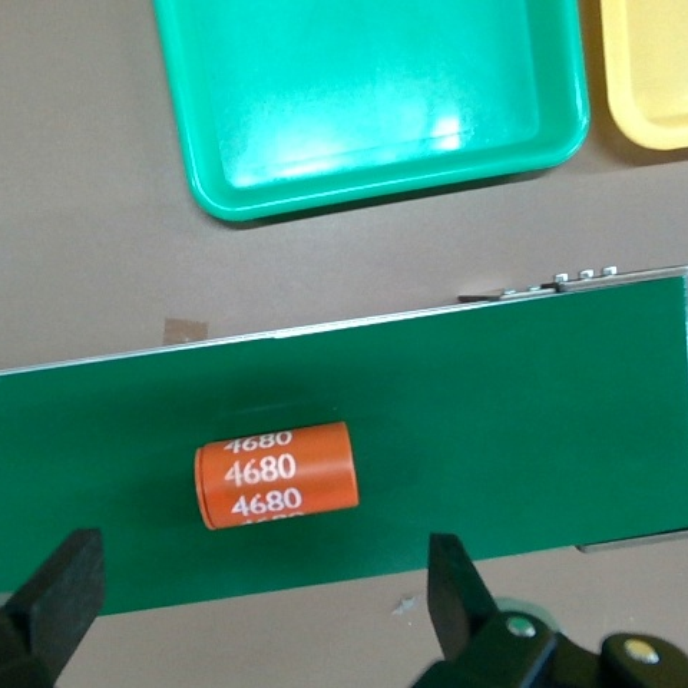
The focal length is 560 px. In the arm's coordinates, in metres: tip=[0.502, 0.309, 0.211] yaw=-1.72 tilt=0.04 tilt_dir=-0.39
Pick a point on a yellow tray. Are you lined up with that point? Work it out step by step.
Yellow tray: pixel (684, 58)
Spot straight below the gripper: (281, 451)
Offset right in the picture ≈ 0.264 m
Offset up in the picture ≈ 0.228 m
Picture right, in the arm's axes = (cos(yaw), sin(yaw)) = (cos(-1.72), sin(-1.72)) = (-0.149, -0.989)
Picture up, in the arm's axes = (-sin(yaw), cos(yaw)) = (0.989, -0.149)
Move = offset right · picture right + offset up · picture up = 0.264 · (-0.149, -0.989) + 0.228 · (0.989, -0.149) = (0.186, -0.295) m
New position = tip + move = (0.502, 0.309) + (0.186, -0.295) = (0.688, 0.014) m
Distance to move = √(0.186² + (-0.295)²) = 0.349 m
Lined up (within 0.02 m)? 0.349 ≥ 0.02, so no
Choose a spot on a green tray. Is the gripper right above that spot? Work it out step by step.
Green tray: pixel (311, 103)
Spot straight below the gripper: (281, 451)
Offset right in the picture ≈ 0.020 m
Offset up in the picture ≈ 0.201 m
Picture right, in the arm's axes = (cos(yaw), sin(yaw)) = (cos(-1.72), sin(-1.72)) = (-0.149, -0.989)
Picture up, in the arm's axes = (-sin(yaw), cos(yaw)) = (0.989, -0.149)
Move = offset right · picture right + offset up · picture up = 0.020 · (-0.149, -0.989) + 0.201 · (0.989, -0.149) = (0.196, -0.050) m
New position = tip + move = (0.502, 0.309) + (0.196, -0.050) = (0.698, 0.259) m
Distance to move = √(0.196² + (-0.050)²) = 0.202 m
Lined up (within 0.02 m)? 0.202 ≥ 0.02, so no
